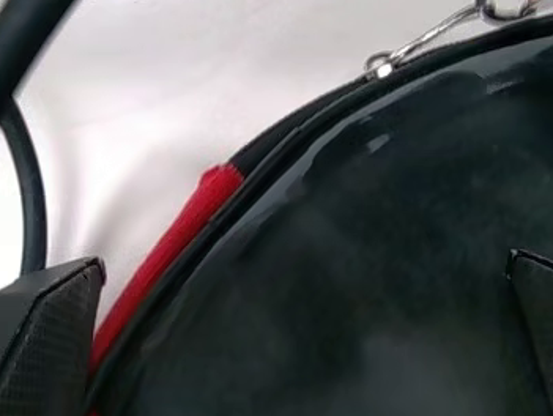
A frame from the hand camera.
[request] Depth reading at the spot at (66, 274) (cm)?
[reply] 8.5
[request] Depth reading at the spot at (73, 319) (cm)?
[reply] 8.4
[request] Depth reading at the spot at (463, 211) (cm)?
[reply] 11.3
